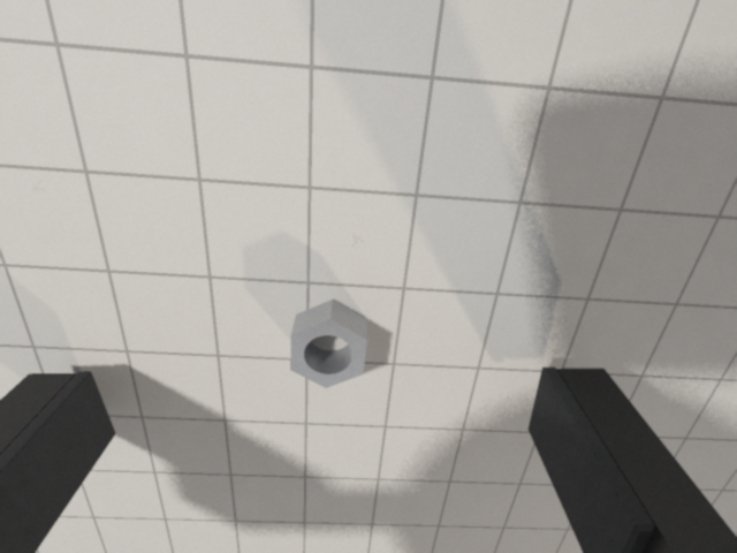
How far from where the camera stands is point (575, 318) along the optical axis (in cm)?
7.7

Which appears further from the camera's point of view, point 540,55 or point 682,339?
point 682,339

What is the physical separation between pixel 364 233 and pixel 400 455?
0.054 meters

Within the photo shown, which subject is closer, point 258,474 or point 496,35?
point 496,35

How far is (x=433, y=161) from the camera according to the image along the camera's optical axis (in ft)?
0.208

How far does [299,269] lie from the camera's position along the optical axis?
0.071 m

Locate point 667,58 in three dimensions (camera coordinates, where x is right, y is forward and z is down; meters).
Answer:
(0.042, 0.058, -0.030)

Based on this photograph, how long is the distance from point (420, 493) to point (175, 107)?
0.095m

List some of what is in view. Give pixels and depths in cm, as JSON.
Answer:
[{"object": "nut", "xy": [328, 361], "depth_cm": 7.6}]

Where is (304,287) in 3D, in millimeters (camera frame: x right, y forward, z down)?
(-11, 73, 2)

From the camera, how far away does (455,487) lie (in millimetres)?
98

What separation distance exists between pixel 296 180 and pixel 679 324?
0.076 meters

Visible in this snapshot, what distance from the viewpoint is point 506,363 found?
82 mm

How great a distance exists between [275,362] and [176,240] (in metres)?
0.029

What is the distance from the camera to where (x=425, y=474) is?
96 mm

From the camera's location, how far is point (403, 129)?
6.1 cm

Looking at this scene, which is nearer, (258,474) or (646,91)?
(646,91)

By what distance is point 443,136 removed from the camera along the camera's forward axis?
0.062m
